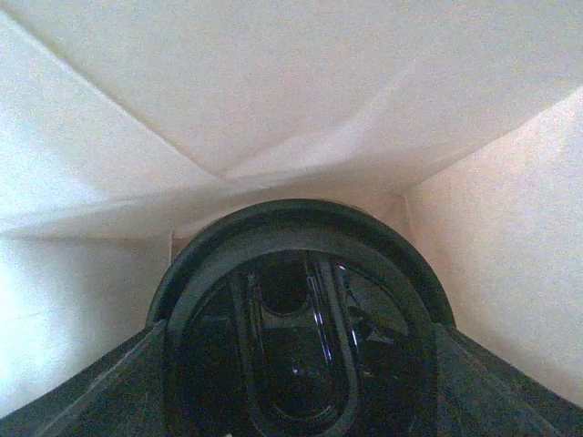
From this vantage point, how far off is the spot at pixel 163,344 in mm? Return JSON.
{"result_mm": 90}
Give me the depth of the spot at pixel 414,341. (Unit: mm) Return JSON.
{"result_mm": 89}
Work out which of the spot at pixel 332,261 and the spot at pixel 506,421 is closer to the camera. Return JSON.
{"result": "spot at pixel 506,421"}
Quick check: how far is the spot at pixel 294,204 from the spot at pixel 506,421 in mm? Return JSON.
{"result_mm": 64}
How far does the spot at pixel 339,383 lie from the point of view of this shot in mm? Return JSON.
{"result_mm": 88}
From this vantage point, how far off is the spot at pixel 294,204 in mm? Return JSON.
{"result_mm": 96}
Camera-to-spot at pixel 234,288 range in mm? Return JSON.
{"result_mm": 92}
